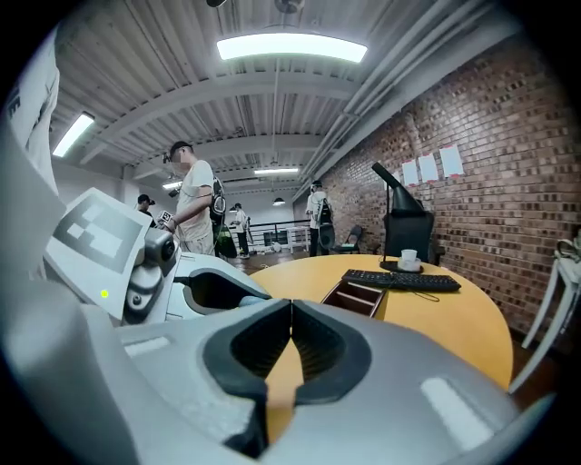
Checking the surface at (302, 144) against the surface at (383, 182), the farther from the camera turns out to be the surface at (302, 144).
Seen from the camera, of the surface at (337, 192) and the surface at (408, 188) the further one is the surface at (337, 192).
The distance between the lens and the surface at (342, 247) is 8 ft.
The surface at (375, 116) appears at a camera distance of 5 ft.
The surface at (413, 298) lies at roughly 1 ft from the camera.
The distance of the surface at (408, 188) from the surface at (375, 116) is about 4 ft.
